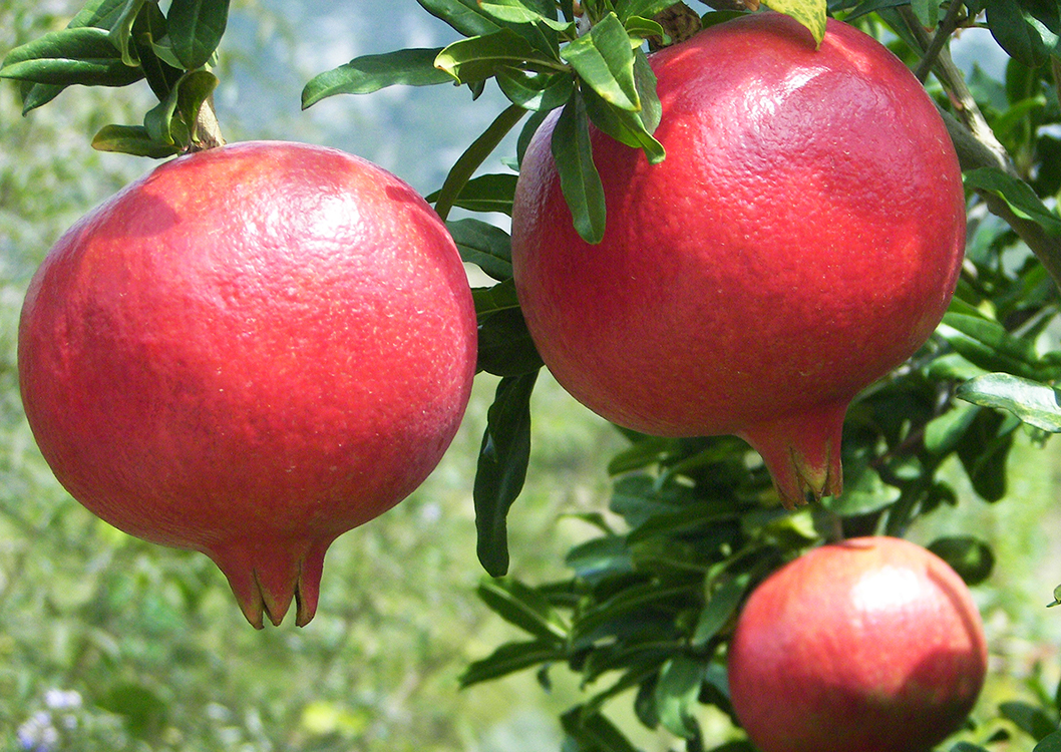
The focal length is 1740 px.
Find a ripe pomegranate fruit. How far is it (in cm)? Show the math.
Location: (750, 246)
Edge pixels: (593, 407), (912, 76)
Apparent size = sqrt((912 - 593)^2 + (407 - 76)^2) = 460 px
Actual size ≈ 9.0 cm
Depth = focal length * actual size / apparent size = 1740 * 9.0 / 460 = 34.0 cm
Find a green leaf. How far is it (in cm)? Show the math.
Location: (501, 466)
Edge pixels: (487, 571), (518, 375)
Apparent size = sqrt((518 - 487)^2 + (571 - 375)^2) = 198 px
Actual size ≈ 4.8 cm
Depth = focal length * actual size / apparent size = 1740 * 4.8 / 198 = 42.2 cm
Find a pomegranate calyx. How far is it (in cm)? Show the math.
Location: (274, 580)
Edge pixels: (206, 552), (319, 587)
Apparent size = sqrt((319 - 206)^2 + (587 - 552)^2) = 118 px
Actual size ≈ 2.4 cm
Depth = focal length * actual size / apparent size = 1740 * 2.4 / 118 = 35.4 cm
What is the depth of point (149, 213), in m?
0.33
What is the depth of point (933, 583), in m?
0.49
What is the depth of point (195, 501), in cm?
32.6
